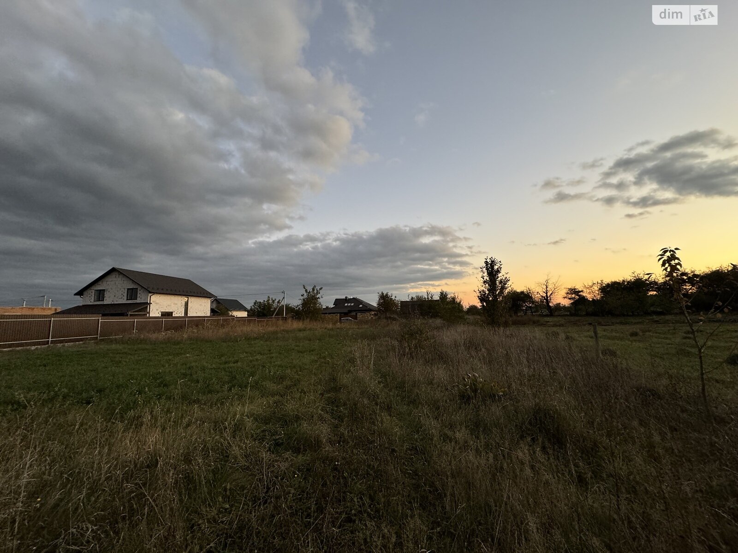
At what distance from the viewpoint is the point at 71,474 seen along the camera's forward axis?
2934 mm

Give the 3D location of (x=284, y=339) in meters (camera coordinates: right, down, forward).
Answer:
(-5.21, 3.90, 17.95)

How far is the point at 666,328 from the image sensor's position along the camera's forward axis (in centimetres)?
1994

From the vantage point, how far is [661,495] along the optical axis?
2672mm

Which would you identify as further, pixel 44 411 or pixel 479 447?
pixel 44 411

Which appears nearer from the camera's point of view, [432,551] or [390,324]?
[432,551]

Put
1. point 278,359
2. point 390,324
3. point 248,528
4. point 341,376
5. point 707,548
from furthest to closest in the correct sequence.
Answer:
1. point 390,324
2. point 278,359
3. point 341,376
4. point 248,528
5. point 707,548

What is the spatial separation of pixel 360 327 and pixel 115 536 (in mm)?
26150

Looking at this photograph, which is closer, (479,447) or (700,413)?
(479,447)

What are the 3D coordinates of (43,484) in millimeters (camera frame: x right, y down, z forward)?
(-3064, 1958, 2744)

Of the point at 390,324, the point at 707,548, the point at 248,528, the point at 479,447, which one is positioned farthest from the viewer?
the point at 390,324

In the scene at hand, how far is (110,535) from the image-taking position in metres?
2.35

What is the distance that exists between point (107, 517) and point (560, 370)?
7.80 metres

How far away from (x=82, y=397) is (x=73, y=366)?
507 centimetres

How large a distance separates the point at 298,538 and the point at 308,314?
33635 millimetres

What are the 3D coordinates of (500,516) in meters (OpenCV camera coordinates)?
(1.18, 2.16, 2.63)

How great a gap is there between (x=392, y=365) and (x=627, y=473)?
557cm

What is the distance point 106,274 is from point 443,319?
39.9 m

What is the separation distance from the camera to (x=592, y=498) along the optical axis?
2.85 meters

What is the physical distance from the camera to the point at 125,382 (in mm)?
7062

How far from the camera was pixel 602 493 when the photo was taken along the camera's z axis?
117 inches

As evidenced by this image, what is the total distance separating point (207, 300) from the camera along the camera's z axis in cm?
4438

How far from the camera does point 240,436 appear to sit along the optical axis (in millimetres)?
3955
